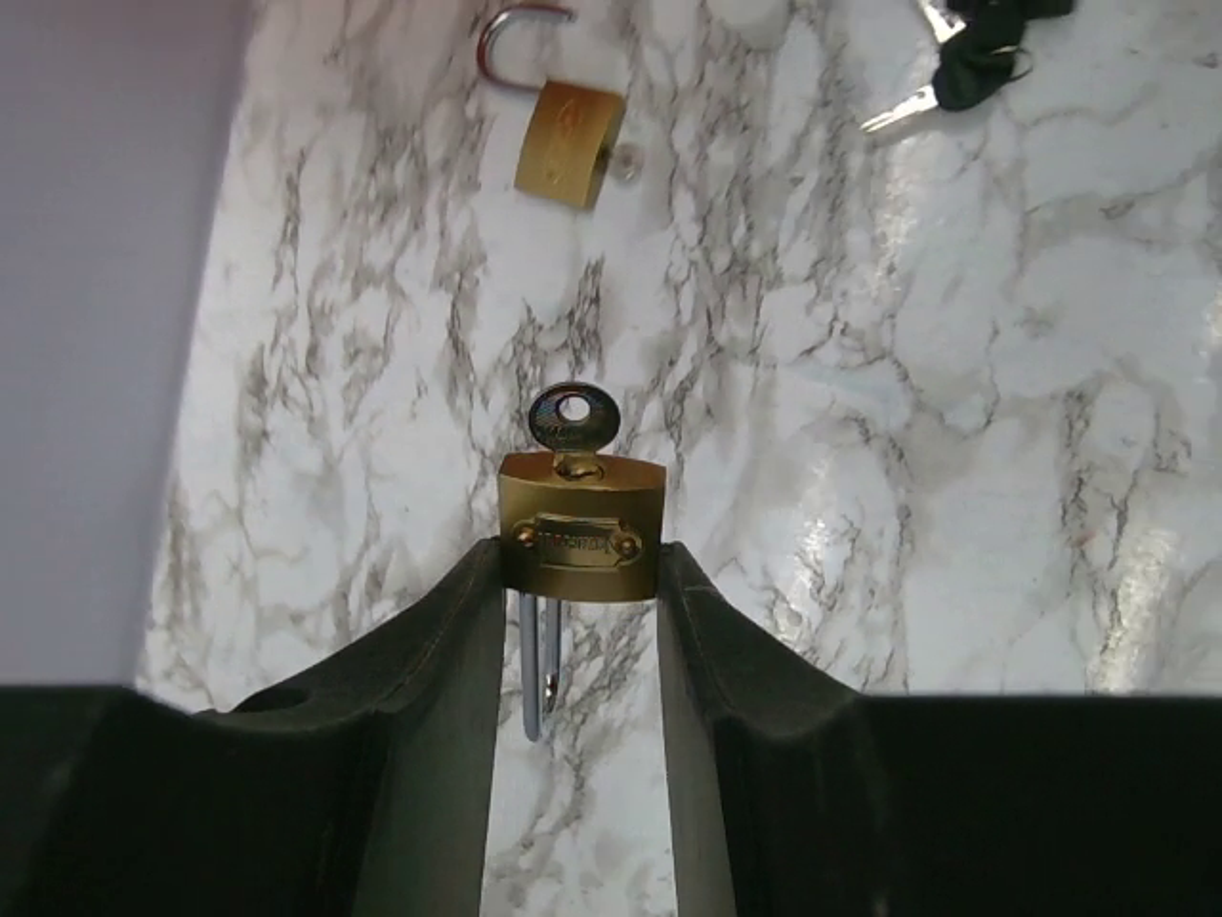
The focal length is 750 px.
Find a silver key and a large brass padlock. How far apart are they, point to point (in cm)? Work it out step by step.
Silver key: at (923, 100), depth ≈ 37.5 cm
Large brass padlock: at (579, 507), depth ≈ 13.2 cm
Gap across the image ≈ 25.2 cm
Depth gap = 37.5 - 13.2 = 24.3 cm
Total distance = sqrt(gap across the image^2 + depth gap^2) = sqrt(25.2^2 + 24.3^2) = 35.0 cm
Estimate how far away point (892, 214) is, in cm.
38.3
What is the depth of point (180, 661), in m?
0.603
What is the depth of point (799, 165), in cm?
40.0
